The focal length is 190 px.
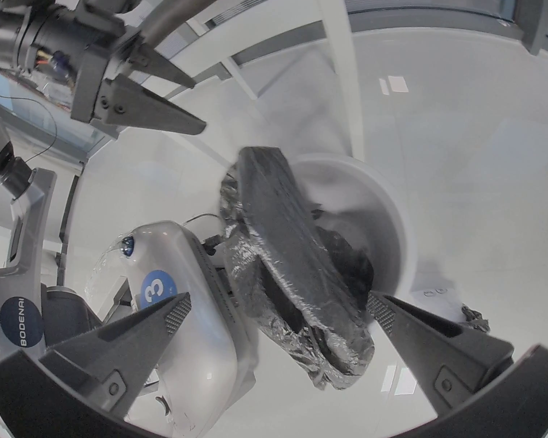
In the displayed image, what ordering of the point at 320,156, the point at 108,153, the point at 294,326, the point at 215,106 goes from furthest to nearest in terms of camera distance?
the point at 108,153 → the point at 215,106 → the point at 320,156 → the point at 294,326

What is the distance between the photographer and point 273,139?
56.3 centimetres

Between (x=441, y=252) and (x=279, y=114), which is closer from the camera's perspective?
(x=441, y=252)

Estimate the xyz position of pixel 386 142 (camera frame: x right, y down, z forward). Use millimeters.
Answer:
(289, -192, 410)

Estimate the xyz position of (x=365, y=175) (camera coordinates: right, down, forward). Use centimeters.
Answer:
(10.2, -4.7, 19.1)

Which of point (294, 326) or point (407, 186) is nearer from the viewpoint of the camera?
point (294, 326)

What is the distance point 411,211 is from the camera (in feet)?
1.18

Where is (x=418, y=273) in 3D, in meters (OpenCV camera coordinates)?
(0.302, 0.119, 0.328)

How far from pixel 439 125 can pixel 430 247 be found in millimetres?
319

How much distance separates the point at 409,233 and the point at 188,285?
0.31 metres

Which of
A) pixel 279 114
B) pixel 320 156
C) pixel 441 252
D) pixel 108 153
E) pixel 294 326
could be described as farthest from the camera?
pixel 108 153

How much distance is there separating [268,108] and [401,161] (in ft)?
1.55

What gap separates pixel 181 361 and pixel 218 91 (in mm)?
1008

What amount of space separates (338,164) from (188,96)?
1.11 meters

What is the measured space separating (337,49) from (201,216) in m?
0.60

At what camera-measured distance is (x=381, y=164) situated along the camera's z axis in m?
0.41

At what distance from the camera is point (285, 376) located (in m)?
0.39

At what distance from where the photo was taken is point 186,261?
1.002 ft

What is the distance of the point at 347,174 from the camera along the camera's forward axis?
0.693ft

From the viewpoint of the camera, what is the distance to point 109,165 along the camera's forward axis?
1.30 metres

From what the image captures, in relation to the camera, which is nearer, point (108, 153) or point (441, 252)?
point (441, 252)

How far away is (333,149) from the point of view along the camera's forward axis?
18.49 inches

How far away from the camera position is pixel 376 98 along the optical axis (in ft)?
1.45
